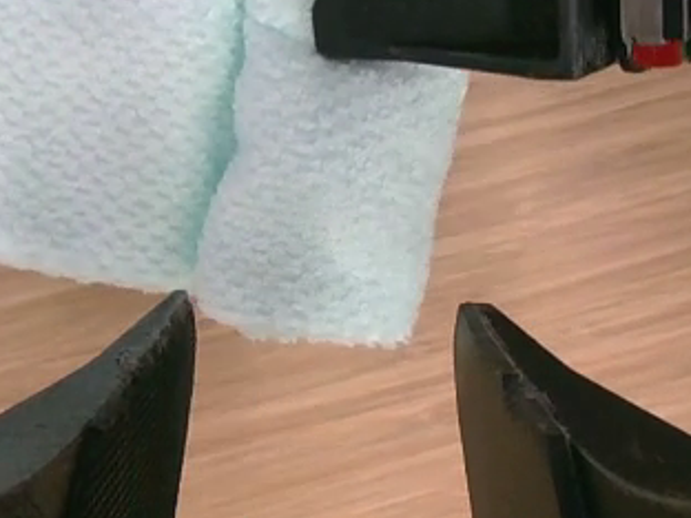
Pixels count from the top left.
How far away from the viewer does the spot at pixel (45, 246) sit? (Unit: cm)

Looks like 21.8 cm.

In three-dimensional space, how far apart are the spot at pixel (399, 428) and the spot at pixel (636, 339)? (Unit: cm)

Looks like 7.4 cm.

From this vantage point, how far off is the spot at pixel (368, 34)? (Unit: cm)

Depth: 18.5 cm.

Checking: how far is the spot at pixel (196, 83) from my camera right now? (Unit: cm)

Somewhere near 21.3 cm.

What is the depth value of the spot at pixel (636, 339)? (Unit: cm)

Somewhere near 25.5 cm.

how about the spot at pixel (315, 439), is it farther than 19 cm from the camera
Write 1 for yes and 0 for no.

1

